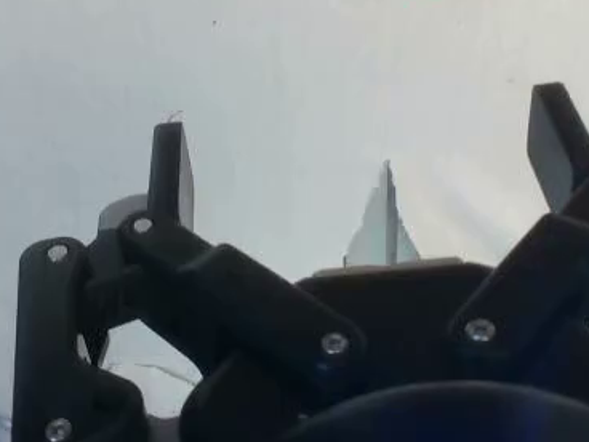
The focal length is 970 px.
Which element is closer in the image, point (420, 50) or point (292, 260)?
point (420, 50)

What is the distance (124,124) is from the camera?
0.671 m

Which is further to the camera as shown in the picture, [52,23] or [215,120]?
[215,120]

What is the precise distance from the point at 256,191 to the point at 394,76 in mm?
138

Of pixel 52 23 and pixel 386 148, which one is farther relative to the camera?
pixel 386 148

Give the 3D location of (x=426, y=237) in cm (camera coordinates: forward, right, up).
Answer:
(75.6, 10.1, -1.3)

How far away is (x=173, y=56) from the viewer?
63.3cm

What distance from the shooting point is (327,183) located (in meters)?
0.716

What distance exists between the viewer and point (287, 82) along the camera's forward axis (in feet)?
2.130

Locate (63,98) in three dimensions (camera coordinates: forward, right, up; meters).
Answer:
(0.654, -0.156, 0.083)

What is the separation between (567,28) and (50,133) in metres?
0.349

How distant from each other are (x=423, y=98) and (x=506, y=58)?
0.058 m

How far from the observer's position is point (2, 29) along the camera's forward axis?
61.5cm

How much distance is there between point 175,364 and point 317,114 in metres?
0.303

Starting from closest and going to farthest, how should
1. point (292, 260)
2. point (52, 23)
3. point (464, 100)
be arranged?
point (52, 23) < point (464, 100) < point (292, 260)

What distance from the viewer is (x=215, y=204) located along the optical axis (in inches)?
28.65

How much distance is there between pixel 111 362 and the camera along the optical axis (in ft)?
2.826

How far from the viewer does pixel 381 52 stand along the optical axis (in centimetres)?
63.5

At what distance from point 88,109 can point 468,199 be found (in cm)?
28.4

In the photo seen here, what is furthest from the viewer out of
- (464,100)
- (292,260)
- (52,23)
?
(292,260)

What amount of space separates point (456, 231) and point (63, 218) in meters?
0.301

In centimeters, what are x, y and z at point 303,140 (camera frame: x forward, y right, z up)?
(68.5, 0.6, 5.7)

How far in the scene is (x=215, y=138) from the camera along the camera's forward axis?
68.2 cm
